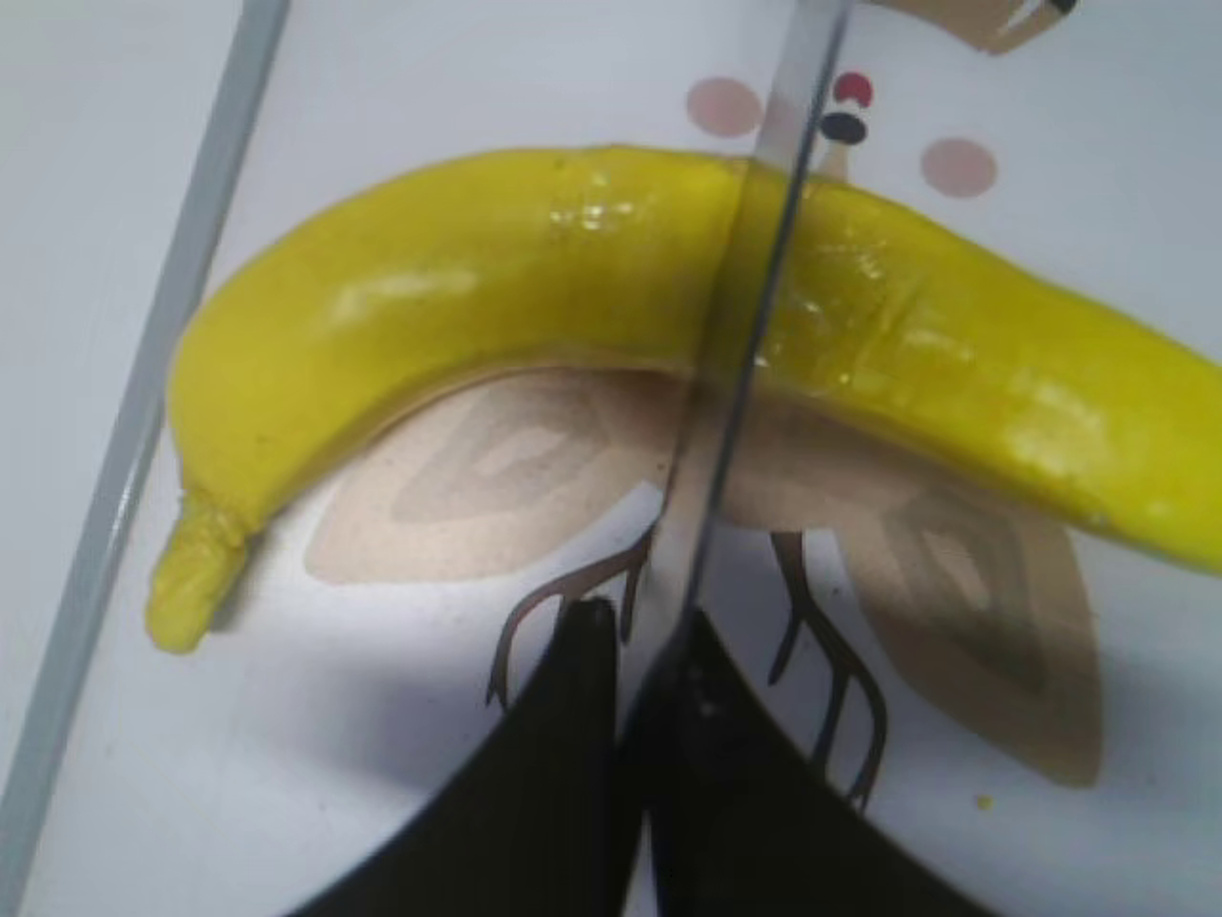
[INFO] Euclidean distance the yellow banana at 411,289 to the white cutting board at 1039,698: 5 inches.
